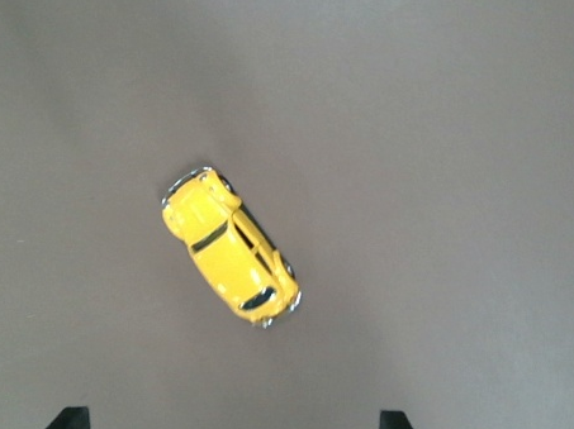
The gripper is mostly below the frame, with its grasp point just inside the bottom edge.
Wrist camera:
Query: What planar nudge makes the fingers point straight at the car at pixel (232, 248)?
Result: 1 centimetre left and 4 centimetres up
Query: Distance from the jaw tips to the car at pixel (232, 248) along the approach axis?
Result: 14 centimetres
